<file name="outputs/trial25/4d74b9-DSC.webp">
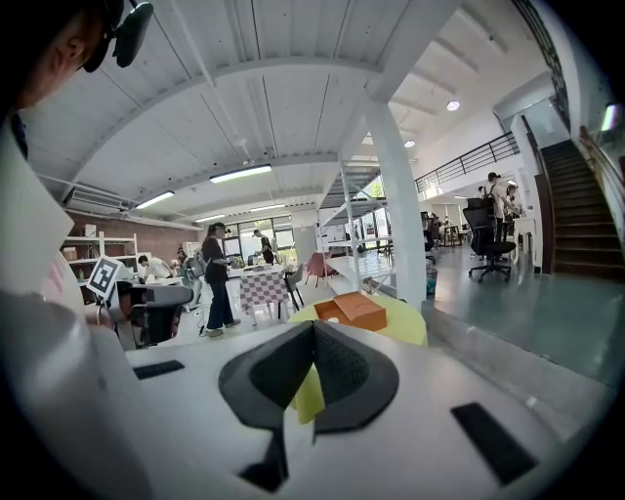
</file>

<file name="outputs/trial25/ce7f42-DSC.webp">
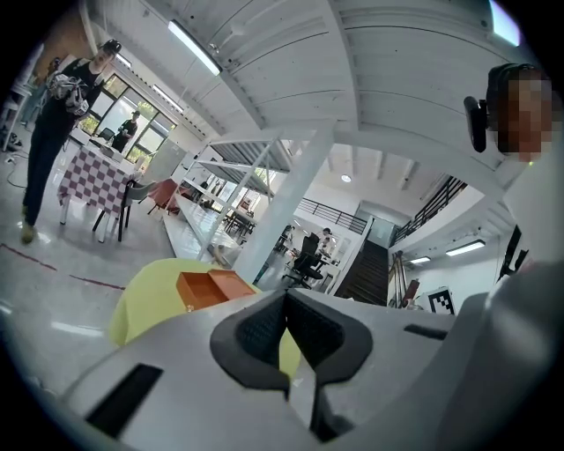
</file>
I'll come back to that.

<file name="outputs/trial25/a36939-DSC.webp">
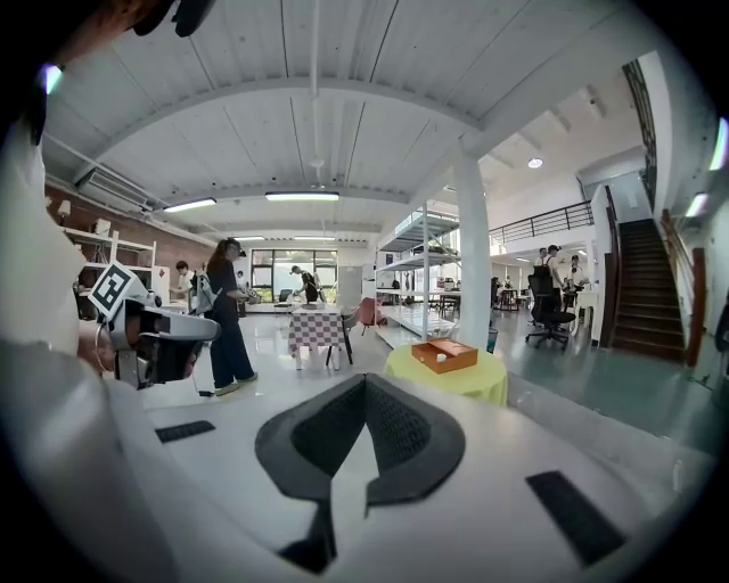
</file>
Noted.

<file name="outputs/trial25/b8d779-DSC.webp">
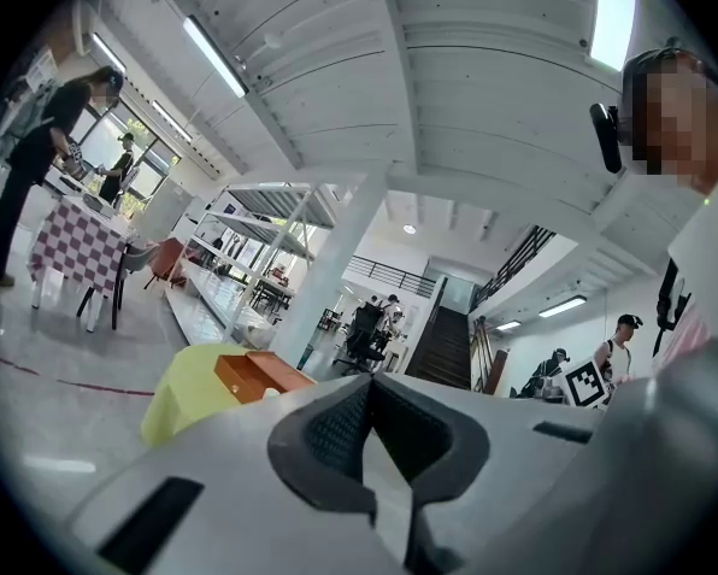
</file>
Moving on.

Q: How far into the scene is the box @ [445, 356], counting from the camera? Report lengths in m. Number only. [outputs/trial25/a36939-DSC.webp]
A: 0.70
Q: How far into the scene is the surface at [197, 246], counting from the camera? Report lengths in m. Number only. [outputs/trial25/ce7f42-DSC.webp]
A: 2.02
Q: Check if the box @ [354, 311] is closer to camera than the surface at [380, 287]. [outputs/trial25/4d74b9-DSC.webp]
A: yes
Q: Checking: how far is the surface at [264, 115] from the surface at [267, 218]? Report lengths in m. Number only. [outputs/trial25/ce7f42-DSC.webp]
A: 2.21
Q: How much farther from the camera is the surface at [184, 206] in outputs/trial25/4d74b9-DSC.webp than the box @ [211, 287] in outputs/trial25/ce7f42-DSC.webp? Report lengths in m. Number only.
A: 3.43
